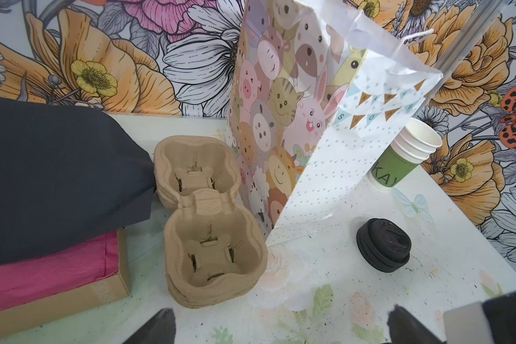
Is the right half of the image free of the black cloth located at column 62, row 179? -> yes
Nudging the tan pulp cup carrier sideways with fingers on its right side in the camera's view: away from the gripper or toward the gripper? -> away from the gripper
